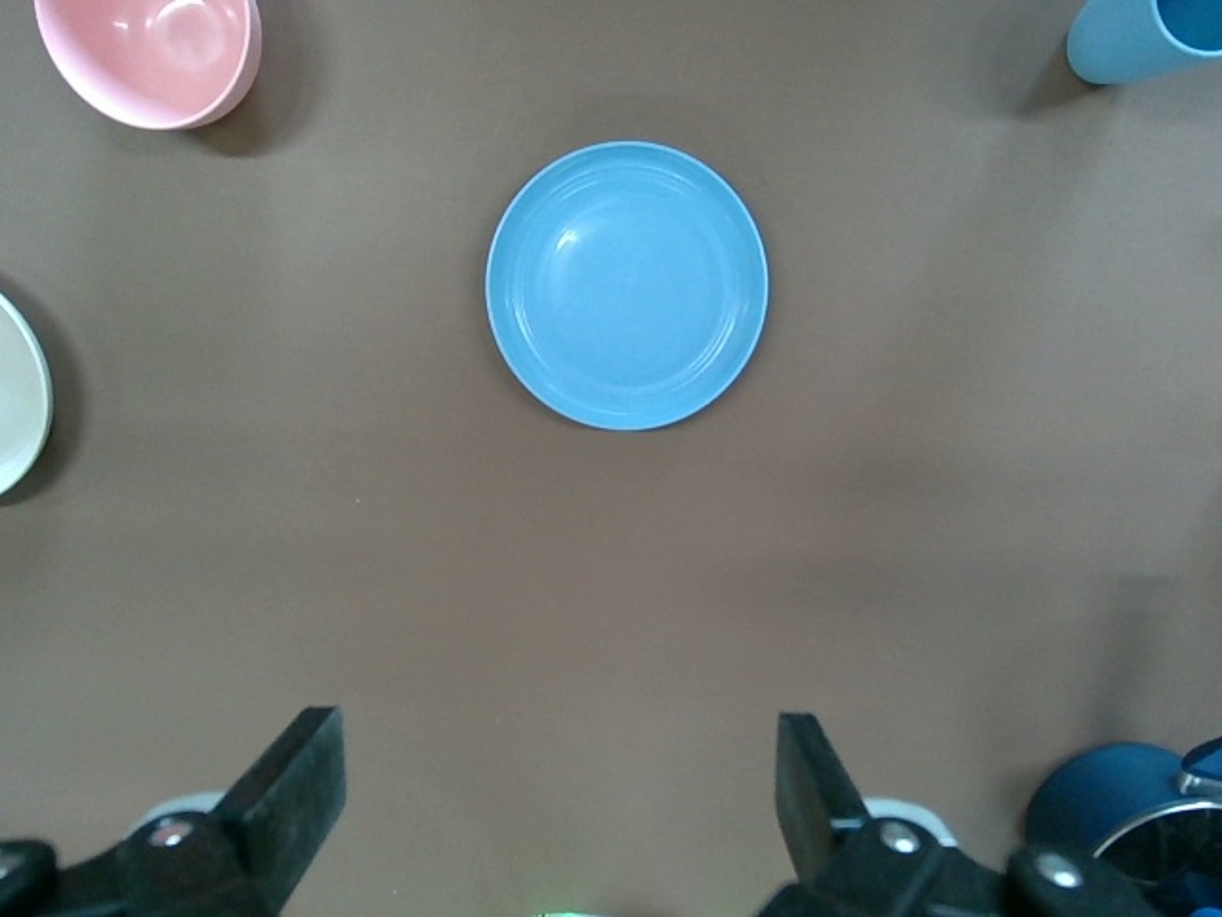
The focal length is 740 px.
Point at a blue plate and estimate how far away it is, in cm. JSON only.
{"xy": [629, 287], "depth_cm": 53.8}
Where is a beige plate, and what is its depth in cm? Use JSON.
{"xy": [18, 392], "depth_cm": 55.9}
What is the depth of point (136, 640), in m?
0.620
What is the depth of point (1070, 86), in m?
0.503
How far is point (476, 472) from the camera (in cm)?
57.8
